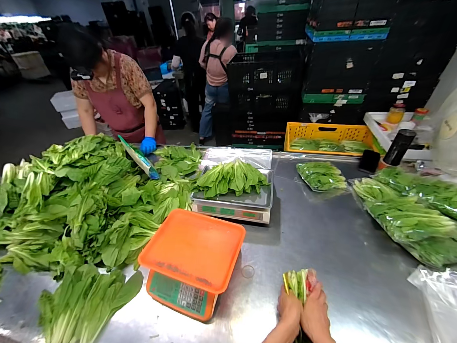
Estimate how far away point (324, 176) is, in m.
0.964
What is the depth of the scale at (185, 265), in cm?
67.3
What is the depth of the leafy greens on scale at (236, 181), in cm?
87.3
